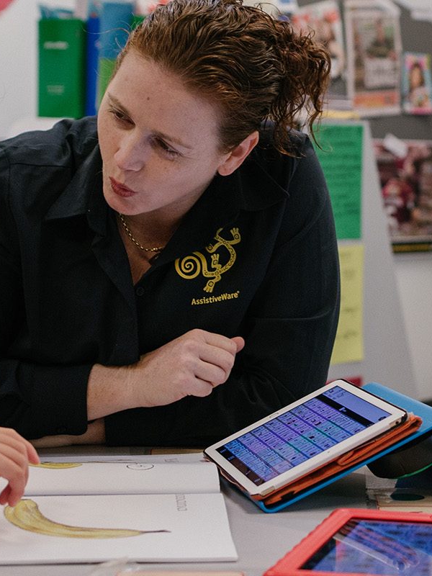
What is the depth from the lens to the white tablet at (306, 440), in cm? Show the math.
Opposite edges: (229, 481), (379, 398)
Physical size across the view: about 18.9 cm
Apparent size = sqrt((379 - 229)^2 + (481 - 398)^2) = 171 px
Focal length: about 1280 px
Distance = focal length * physical size / apparent size = 1280 * 18.9 / 171 = 141.5 cm
